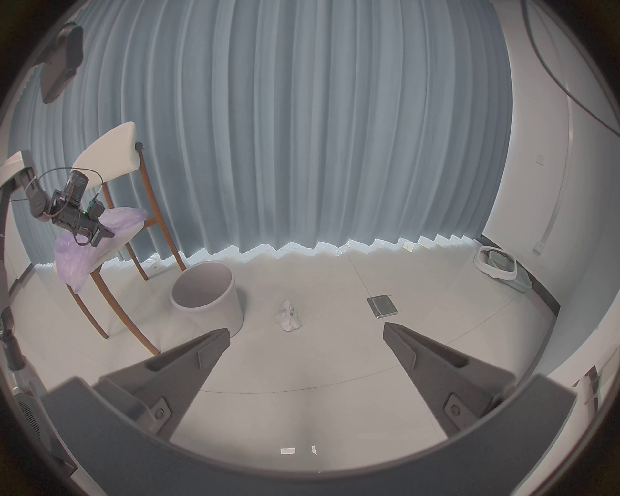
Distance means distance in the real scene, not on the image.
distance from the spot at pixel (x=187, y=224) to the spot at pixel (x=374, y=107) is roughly 120.8 cm
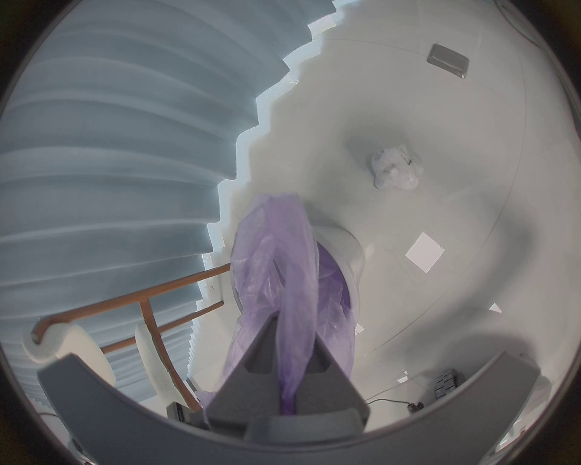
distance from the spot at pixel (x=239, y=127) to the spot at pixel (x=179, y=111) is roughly 21.6 cm
